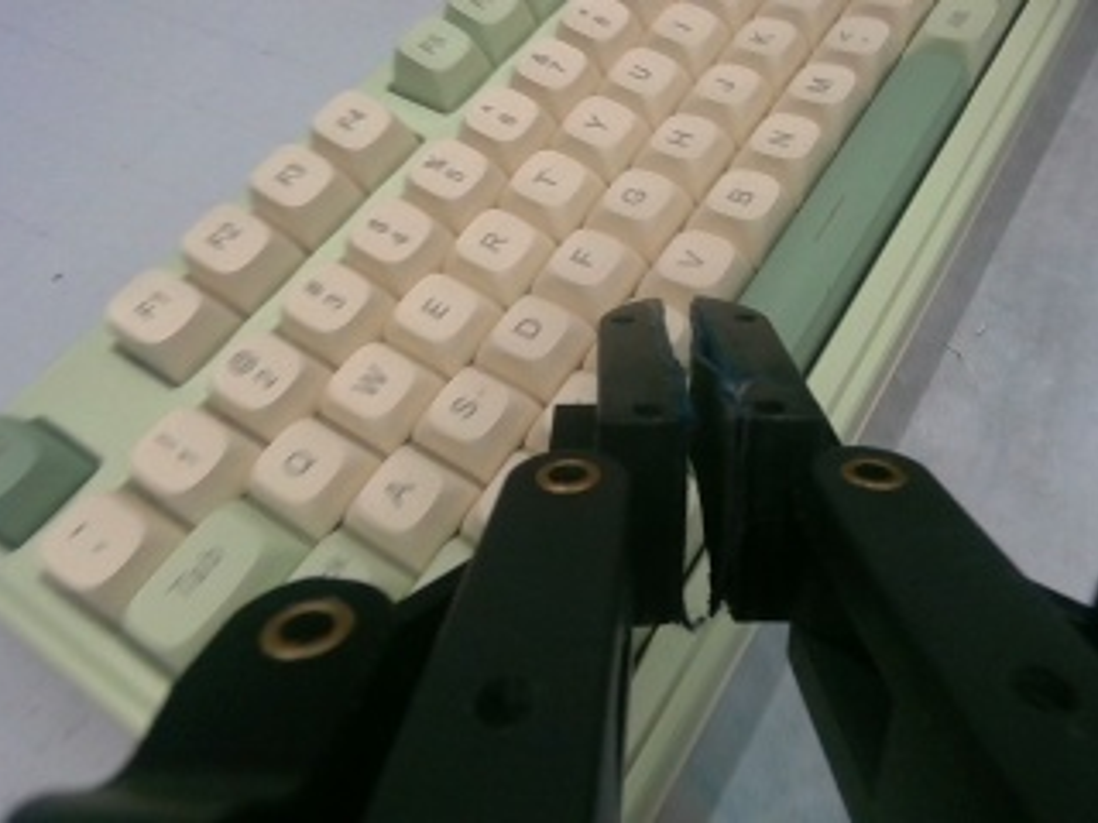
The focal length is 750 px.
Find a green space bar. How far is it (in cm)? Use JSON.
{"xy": [828, 248], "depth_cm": 14.2}
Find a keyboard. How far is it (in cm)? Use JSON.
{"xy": [598, 152], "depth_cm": 15.9}
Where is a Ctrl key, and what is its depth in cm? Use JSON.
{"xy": [8, 471], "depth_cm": 12.6}
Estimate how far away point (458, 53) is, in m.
0.171
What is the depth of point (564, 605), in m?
0.061
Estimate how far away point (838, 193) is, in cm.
14.9
